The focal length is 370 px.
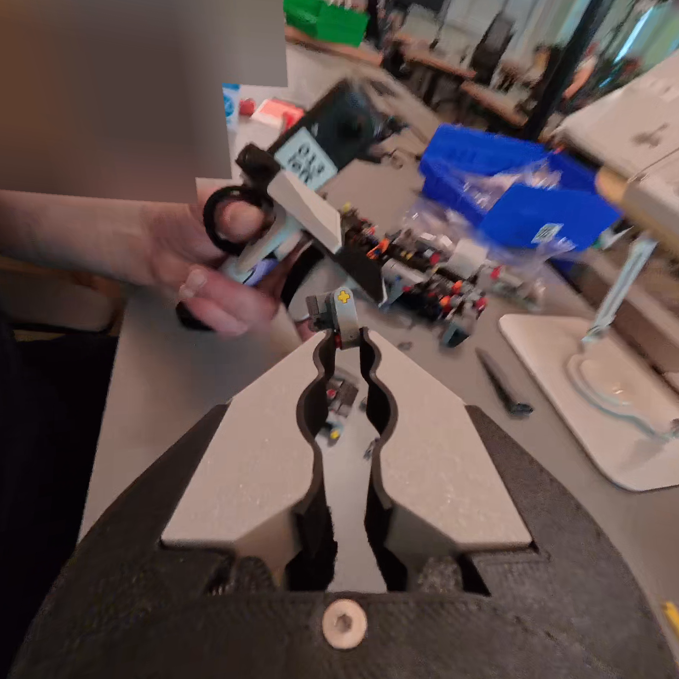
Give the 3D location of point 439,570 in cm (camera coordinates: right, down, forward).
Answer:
(1.6, 3.7, 5.5)

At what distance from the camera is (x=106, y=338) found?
415 millimetres

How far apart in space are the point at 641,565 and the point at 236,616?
33.7 cm

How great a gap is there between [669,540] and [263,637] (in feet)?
1.228

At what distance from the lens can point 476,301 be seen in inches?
14.62

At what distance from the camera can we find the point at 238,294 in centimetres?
24.7

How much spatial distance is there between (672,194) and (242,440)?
396 millimetres

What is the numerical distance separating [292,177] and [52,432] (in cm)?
23.8

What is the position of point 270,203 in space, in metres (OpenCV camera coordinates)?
(-0.038, -0.074, 0.214)

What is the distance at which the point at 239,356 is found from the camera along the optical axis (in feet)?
1.012

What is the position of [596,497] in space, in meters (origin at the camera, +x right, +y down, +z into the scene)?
(0.211, 0.130, 0.289)

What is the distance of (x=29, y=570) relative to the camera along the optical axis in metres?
0.210

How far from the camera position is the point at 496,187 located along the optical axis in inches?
25.98

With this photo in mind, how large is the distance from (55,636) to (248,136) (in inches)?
29.67

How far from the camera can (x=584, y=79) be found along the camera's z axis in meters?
3.453

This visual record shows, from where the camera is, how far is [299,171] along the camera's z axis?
0.291 metres

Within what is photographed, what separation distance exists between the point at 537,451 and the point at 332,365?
10.61 inches

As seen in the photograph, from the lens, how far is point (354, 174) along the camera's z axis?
67.3 centimetres
